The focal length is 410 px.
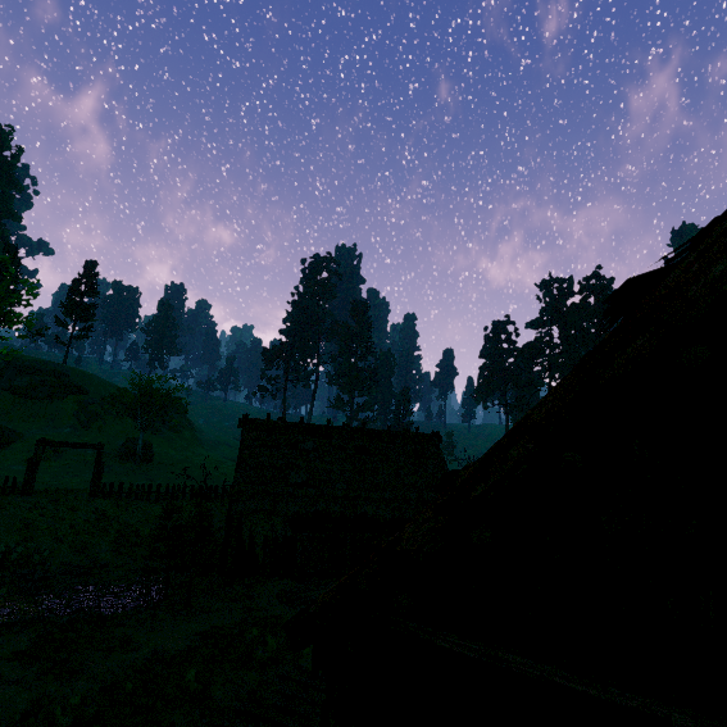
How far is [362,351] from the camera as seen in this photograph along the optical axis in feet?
254

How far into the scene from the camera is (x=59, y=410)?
52.2 m

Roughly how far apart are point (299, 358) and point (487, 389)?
3422cm

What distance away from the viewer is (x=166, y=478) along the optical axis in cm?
4111

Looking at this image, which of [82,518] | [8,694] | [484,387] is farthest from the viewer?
[484,387]

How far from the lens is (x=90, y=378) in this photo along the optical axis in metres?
58.4

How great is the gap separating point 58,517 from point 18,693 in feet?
64.3

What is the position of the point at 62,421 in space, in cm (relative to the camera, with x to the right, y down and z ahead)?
(-3709, 720, 5134)

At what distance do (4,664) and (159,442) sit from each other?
52.1 m

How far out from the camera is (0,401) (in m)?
49.7

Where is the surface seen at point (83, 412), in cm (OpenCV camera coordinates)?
(-3605, 638, 5379)

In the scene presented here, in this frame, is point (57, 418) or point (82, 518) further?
point (57, 418)

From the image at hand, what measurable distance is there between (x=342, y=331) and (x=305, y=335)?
8.45 metres

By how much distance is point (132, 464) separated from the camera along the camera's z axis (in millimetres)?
44497

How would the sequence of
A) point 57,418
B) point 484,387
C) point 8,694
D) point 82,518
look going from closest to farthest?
1. point 8,694
2. point 82,518
3. point 57,418
4. point 484,387

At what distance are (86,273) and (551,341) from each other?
75.3 metres

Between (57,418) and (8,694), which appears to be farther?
(57,418)

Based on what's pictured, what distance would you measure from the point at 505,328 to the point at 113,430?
210 feet

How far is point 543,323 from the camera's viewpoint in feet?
227

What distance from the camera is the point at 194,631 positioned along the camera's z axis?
39.9ft

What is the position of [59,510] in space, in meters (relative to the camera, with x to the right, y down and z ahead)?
(-18.27, 8.94, 24.87)

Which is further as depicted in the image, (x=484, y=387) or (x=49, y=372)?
(x=484, y=387)

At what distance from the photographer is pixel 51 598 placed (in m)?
16.9
